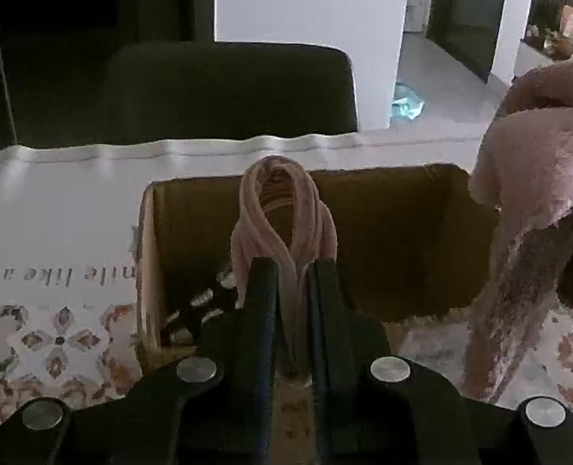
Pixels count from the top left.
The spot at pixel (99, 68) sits 1.52 m from the camera.
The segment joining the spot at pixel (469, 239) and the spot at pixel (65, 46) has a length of 1.51 m.
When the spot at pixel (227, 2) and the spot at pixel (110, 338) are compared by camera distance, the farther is the spot at pixel (227, 2).
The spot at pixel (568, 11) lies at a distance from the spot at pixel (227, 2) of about 1.87 m.
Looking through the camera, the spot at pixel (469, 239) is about 0.36 m away.
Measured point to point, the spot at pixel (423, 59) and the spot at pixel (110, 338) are 3.14 m apart.
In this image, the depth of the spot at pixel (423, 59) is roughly 3.10 m.
